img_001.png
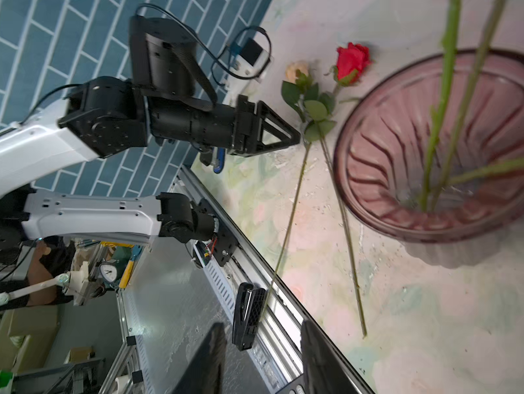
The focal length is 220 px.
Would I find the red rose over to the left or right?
right
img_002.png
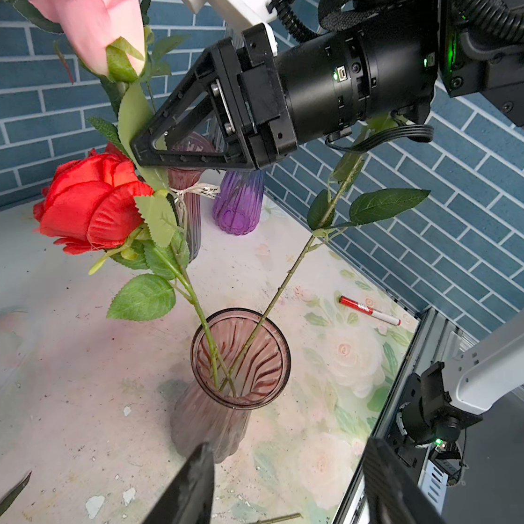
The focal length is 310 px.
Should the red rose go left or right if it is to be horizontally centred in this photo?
right
